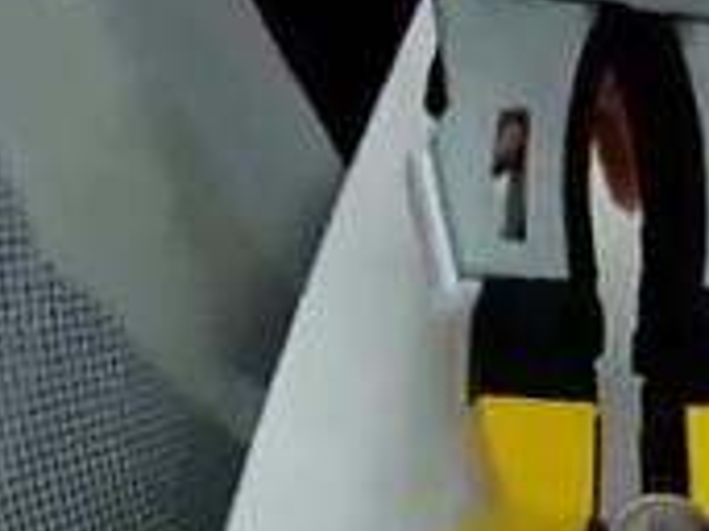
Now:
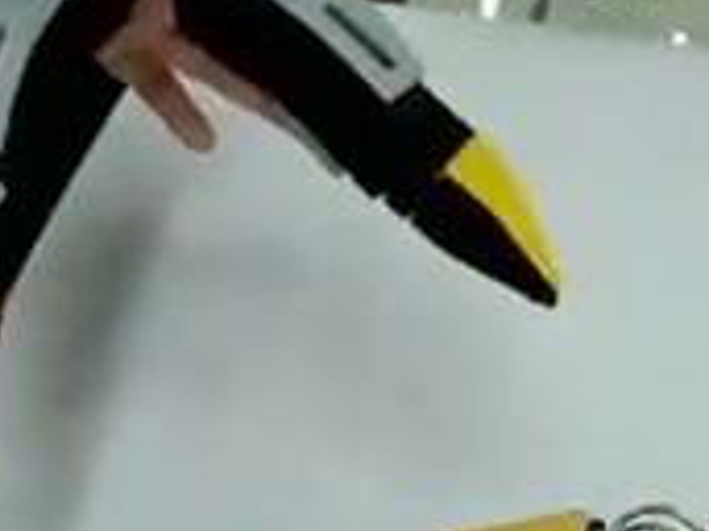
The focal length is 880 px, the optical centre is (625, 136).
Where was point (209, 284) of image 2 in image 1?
hidden
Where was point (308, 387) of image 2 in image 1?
hidden
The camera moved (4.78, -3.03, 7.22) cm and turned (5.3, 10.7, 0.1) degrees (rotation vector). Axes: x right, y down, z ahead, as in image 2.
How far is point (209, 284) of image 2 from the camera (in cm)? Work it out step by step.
In image 1: hidden, so can't triangulate
Estimated depth ≈ 27.9 cm
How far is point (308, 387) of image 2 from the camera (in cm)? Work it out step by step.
In image 1: hidden, so can't triangulate
Estimated depth ≈ 25.6 cm
